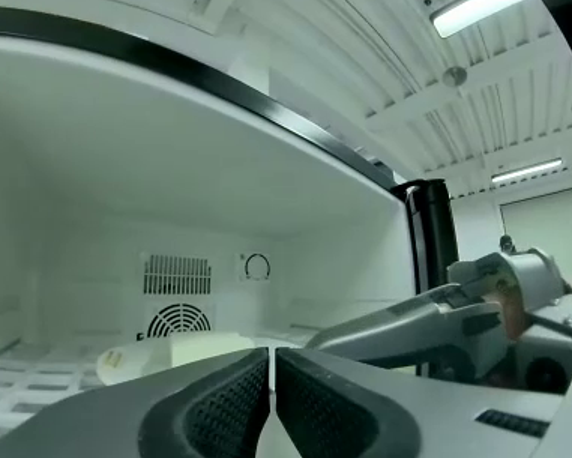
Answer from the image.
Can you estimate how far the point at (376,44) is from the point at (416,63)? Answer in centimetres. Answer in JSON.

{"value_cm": 58.6}

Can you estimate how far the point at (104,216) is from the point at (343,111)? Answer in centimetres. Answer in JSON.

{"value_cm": 294.0}

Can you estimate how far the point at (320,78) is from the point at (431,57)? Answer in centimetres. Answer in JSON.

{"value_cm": 130.2}

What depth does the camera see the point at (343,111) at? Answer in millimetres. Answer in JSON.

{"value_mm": 2620}

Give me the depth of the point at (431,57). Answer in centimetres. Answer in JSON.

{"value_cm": 198.1}

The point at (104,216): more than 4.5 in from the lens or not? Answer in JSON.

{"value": true}

